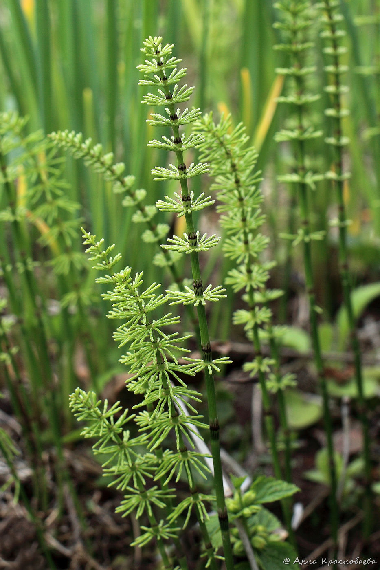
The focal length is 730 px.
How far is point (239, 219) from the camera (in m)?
0.388
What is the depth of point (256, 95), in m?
0.576
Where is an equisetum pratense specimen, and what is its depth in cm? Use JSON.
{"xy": [249, 264], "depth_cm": 39.1}
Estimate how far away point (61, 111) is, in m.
0.602
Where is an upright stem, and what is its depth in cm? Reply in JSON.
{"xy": [204, 340], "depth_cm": 32.5}
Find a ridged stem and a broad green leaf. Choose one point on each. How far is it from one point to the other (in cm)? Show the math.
Ridged stem: pixel (313, 320), depth ≈ 45.9 cm
Broad green leaf: pixel (271, 489), depth ≈ 39.5 cm
Offset in the image plane ≈ 9.4 cm
Depth offset = 45.9 - 39.5 = 6.4 cm
Total distance = √(offset in the image plane² + depth offset²) = √(9.4² + 6.4²) = 11.4 cm
